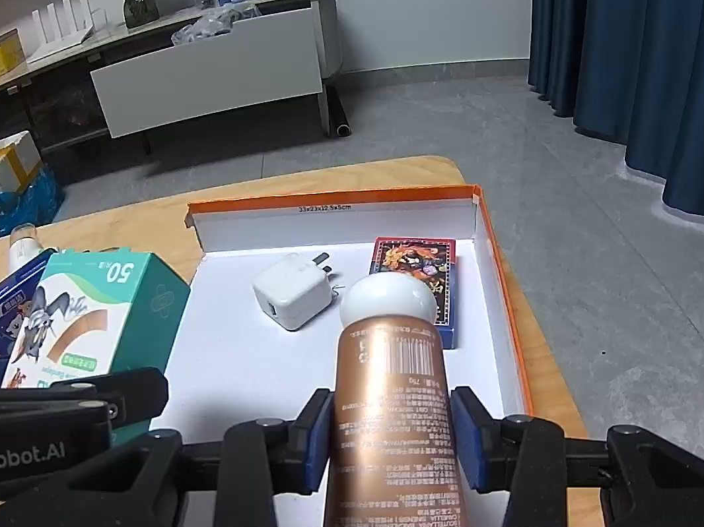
To have a horizontal scan of the image reach the charger only after the card deck, should it begin at the right or left edge?
Answer:
right
Is it wrong to say that the card deck sits right of the charger from the camera's point of view?
Answer:
no
Sliding the tray at pixel (x=499, y=281) straight sideways out of the frame, which way is the longer trip, left or right?
Answer:
left
Does dragging the tray at pixel (x=499, y=281) leftward take it away from the middle of the image?
Answer:
no
